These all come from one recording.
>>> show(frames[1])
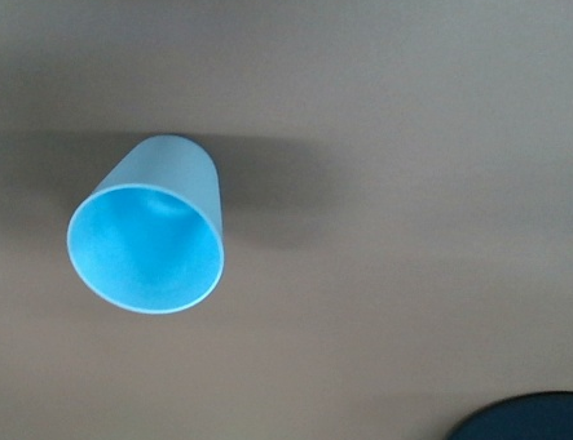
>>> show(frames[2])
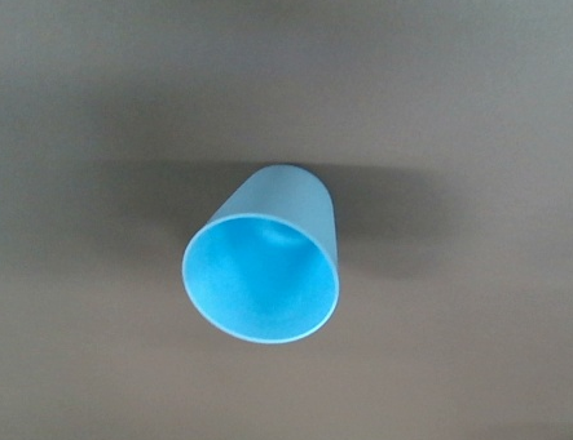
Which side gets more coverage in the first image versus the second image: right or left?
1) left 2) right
2
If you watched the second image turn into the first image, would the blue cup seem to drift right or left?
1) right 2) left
2
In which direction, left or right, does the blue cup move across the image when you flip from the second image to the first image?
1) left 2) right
1
